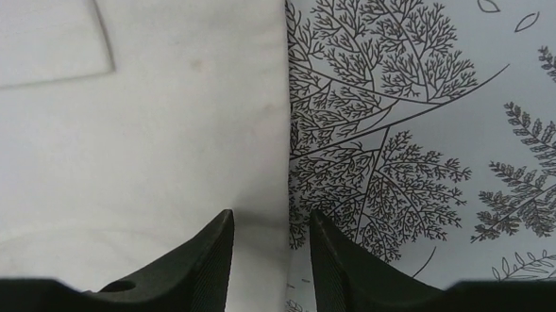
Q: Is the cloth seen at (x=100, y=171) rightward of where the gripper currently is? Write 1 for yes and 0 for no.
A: 0
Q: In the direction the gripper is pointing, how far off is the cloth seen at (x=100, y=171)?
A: Looks like 2.3 cm.
